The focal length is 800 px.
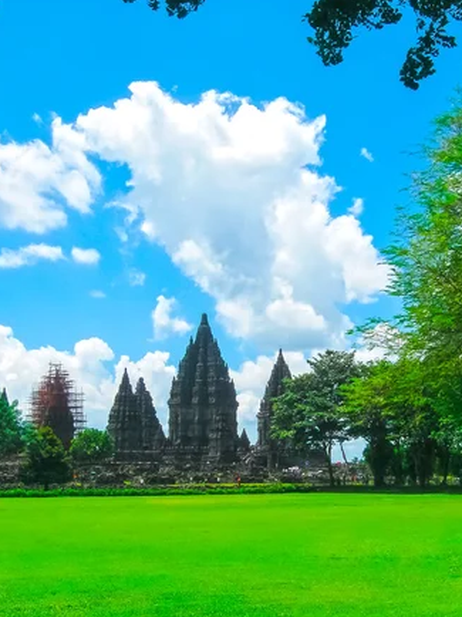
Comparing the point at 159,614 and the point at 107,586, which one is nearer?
the point at 159,614

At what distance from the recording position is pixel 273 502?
4006cm

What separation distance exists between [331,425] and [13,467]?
1271 inches

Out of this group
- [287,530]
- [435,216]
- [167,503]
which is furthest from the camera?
[167,503]

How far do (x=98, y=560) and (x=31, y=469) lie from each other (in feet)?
171

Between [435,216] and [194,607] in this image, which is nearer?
[194,607]

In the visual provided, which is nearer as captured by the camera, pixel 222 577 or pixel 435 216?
pixel 222 577

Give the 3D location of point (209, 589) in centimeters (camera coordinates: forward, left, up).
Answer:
(1131, 31, -402)

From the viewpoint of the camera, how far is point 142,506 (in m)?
37.6

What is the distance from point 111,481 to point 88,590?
5936 cm

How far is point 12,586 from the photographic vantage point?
38.7ft

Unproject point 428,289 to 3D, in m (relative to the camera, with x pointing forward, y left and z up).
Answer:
(15.99, -3.96, 0.38)

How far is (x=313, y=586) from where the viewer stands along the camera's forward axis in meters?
11.5

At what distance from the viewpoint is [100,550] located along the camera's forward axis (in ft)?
54.1

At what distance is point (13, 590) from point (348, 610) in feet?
16.0

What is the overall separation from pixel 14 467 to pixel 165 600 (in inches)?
2745

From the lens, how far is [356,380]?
3039 cm

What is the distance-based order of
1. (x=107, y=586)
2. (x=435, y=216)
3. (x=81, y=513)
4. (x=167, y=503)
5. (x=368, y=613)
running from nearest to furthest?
(x=368, y=613) → (x=107, y=586) → (x=435, y=216) → (x=81, y=513) → (x=167, y=503)

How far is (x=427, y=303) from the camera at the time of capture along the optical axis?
1624 centimetres

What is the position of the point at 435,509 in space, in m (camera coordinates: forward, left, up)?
(29.16, -7.58, -7.45)

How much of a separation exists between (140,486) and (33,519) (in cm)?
3753

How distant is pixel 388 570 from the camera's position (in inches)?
509

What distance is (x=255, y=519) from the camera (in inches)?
1002
